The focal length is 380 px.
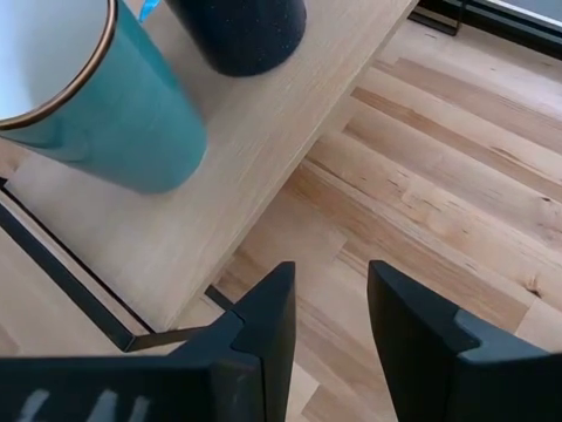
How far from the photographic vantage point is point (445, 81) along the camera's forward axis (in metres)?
0.408

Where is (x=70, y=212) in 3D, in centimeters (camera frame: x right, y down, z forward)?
(-16.1, 0.1, 29.7)

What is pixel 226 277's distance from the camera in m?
0.407

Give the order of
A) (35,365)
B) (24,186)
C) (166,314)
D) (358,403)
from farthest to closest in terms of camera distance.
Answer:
1. (358,403)
2. (24,186)
3. (166,314)
4. (35,365)

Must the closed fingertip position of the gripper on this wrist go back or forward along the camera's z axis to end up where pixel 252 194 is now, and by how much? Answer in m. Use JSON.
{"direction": "forward", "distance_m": 0.155}

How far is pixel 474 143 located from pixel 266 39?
24.8 cm

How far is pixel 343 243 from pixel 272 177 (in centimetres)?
15.1

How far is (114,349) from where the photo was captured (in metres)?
0.414

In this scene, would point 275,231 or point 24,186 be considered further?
point 275,231

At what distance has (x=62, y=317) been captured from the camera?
0.440 m

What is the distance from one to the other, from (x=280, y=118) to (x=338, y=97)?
4.4 cm

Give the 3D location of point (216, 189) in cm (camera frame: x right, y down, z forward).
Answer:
(-4.6, -1.5, 27.1)

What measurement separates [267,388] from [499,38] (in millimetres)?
477

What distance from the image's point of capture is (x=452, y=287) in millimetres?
348

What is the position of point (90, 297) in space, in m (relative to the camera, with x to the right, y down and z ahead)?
(-0.116, 0.053, 0.238)

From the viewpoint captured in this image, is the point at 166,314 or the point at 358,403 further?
the point at 358,403

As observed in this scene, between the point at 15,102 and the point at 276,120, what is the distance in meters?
0.154

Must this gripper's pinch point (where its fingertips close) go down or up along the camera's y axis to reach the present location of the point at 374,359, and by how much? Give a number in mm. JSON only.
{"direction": "down", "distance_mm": 119}

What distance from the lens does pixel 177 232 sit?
0.269 m

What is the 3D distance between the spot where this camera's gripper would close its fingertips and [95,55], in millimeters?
142

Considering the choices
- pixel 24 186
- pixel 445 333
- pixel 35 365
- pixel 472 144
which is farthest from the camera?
pixel 472 144

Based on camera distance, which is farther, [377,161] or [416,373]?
[377,161]

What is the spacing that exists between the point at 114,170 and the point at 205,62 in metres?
0.128

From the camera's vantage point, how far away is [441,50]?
16.52 inches

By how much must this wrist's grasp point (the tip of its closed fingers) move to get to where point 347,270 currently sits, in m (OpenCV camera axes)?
(0.050, 0.040, 0.269)

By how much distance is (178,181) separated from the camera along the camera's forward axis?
275mm

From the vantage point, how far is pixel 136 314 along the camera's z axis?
258mm
